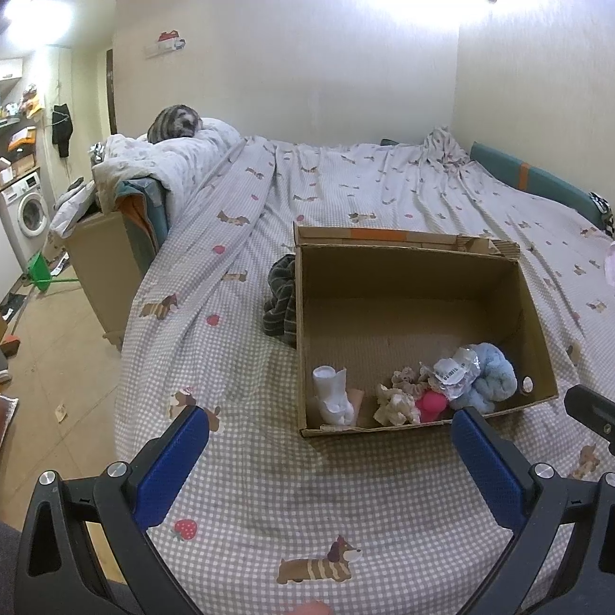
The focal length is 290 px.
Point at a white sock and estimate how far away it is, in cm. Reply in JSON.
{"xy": [330, 395], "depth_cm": 27.5}
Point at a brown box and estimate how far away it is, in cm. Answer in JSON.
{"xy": [101, 264], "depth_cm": 65.7}
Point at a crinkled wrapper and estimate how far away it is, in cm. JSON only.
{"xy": [452, 373], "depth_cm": 29.8}
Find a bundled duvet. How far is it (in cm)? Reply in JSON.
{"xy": [168, 160], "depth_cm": 49.1}
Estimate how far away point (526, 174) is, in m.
1.03
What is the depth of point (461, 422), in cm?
10.1
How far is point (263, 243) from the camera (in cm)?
60.9
